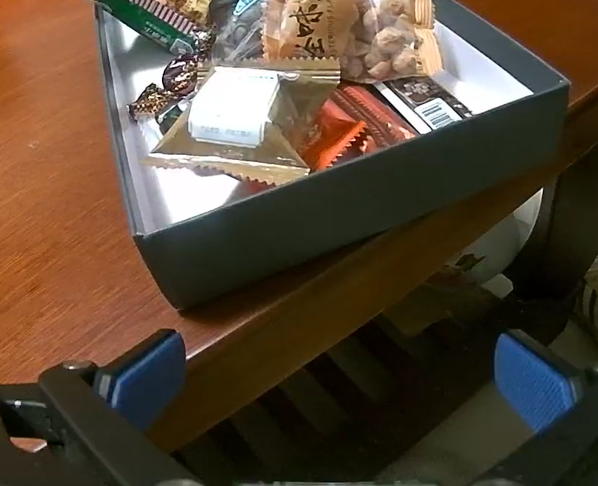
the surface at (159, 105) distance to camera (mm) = 273
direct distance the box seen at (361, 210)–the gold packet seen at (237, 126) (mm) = 54
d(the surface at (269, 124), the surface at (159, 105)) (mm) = 111
